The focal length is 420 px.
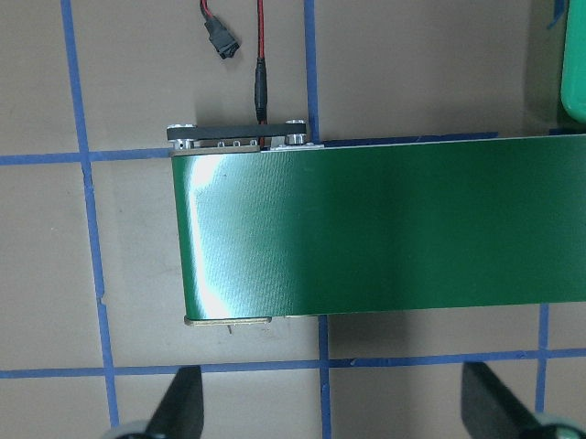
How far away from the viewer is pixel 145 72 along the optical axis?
0.425 metres

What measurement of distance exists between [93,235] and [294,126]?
24.4 centimetres

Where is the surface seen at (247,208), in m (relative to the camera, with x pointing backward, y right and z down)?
(-0.372, -0.042, -0.012)

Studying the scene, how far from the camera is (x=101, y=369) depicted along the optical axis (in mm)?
474

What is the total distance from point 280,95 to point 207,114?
0.077 metres

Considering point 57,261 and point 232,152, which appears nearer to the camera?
point 232,152

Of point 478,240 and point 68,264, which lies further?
point 68,264

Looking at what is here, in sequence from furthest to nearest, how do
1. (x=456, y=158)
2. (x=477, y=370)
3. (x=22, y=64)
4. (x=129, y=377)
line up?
(x=129, y=377), (x=22, y=64), (x=456, y=158), (x=477, y=370)

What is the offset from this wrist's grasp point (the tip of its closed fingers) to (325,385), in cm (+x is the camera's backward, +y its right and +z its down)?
(-31.2, 2.1, 12.6)

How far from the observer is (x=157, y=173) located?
1.444ft

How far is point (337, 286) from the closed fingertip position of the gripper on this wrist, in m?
0.222

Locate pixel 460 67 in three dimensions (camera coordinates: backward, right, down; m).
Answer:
(-0.422, 0.163, -0.153)

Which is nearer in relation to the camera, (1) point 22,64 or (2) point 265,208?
(2) point 265,208

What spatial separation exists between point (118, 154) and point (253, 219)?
0.173 metres

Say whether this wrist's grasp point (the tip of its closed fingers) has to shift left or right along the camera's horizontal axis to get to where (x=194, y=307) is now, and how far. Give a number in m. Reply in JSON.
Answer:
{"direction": "left", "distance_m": 0.104}

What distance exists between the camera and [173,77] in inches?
16.75

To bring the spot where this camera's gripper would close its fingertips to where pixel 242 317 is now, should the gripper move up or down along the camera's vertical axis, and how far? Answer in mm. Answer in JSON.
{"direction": "down", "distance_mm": 30}

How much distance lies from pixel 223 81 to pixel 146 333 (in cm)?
28.2

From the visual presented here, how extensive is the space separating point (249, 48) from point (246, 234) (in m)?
0.189

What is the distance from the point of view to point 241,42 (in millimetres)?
419

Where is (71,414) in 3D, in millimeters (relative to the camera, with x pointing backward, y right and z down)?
(-483, -256, 222)

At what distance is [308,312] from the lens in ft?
1.260

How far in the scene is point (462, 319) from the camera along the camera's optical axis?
45.9 centimetres

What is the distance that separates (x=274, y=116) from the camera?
0.429 metres

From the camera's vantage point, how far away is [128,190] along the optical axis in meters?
0.444

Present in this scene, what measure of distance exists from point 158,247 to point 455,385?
358 mm

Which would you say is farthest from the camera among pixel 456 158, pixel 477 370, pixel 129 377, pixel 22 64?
pixel 129 377
